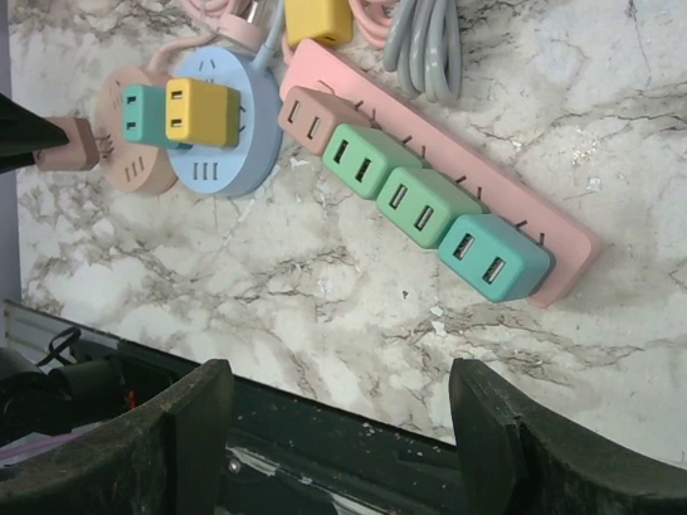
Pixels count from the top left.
If I exchange the positions of the yellow plug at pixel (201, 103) and the long pink power strip, which way does the long pink power strip travel in this photo, right or left?
left
If you covered the half of the photo that doesn't show the yellow plug, which half would stay visible, left or right?
left
If we cropped this photo down to only its left half, would the round blue socket at pixel (239, 164) still be in it?
yes
To narrow the gap between the round blue socket at pixel (239, 164) and the peach round socket at pixel (135, 164) by nudging only the peach round socket at pixel (135, 164), which side of the peach round socket at pixel (135, 164) do you touch, right or left, in the camera's view?
left
Which of the long pink power strip or the peach round socket at pixel (135, 164) would a right-to-left scan of the image pass over first?
the long pink power strip
